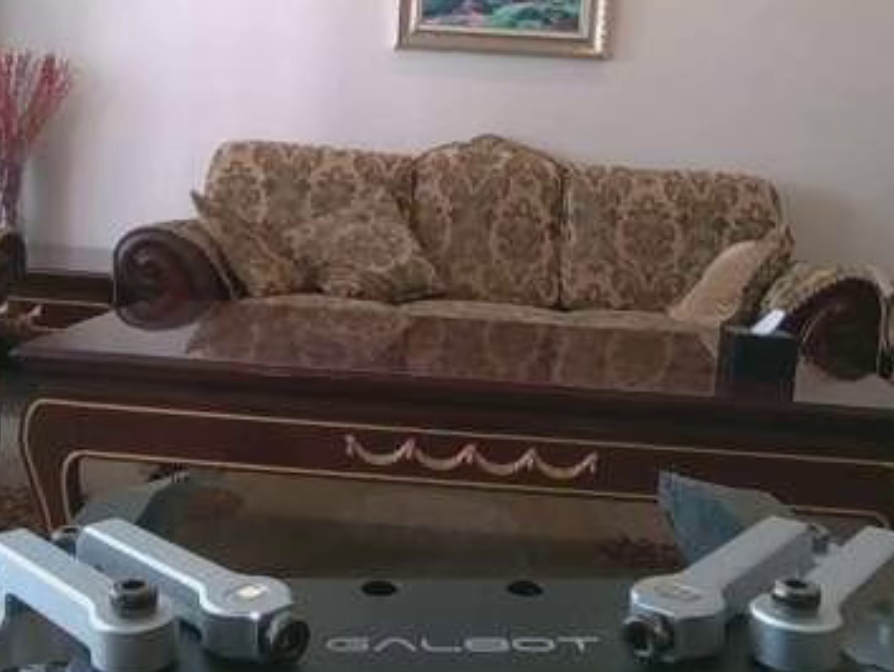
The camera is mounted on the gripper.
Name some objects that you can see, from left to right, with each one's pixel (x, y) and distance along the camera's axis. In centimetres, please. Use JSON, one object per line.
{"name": "beige patterned cushion", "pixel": [258, 258], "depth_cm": 314.1}
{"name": "beige patterned cushion", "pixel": [279, 188], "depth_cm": 355.8}
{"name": "beige patterned cushion", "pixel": [367, 248], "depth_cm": 334.0}
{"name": "beige patterned cushion", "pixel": [486, 208], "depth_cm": 352.9}
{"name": "patterned sofa", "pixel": [511, 231], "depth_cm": 351.7}
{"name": "beige patterned cushion", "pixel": [635, 238], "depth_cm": 346.0}
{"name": "beige patterned cushion", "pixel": [736, 279], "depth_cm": 307.7}
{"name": "black tissue box", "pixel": [753, 365], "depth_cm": 191.6}

